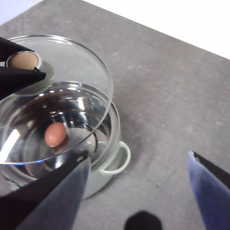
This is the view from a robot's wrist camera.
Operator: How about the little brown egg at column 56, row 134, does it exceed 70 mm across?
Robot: no
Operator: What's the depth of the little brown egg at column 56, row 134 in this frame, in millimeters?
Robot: Close to 462 mm.
